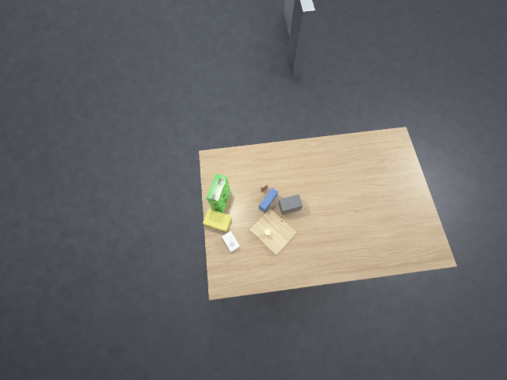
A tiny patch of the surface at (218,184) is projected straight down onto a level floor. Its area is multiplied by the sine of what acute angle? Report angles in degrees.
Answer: 89 deg
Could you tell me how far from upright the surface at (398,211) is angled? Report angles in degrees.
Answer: 90 deg
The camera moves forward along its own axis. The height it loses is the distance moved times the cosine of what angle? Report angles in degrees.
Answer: 20 deg
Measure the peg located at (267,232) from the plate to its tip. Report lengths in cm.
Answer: 2.9 cm
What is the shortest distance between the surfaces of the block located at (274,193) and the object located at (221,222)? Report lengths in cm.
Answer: 12.2 cm
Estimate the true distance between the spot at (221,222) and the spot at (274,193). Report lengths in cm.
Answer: 24.9 cm
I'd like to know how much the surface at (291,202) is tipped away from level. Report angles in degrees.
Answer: 0 deg
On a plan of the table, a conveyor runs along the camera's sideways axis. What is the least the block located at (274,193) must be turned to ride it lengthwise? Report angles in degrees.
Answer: 54 deg
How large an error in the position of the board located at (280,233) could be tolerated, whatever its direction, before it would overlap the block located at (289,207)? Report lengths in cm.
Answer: 1.5 cm
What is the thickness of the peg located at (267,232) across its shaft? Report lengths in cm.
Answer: 2.5 cm
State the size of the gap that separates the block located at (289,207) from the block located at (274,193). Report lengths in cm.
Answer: 2.4 cm
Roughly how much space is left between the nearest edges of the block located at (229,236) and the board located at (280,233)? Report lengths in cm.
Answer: 6.9 cm
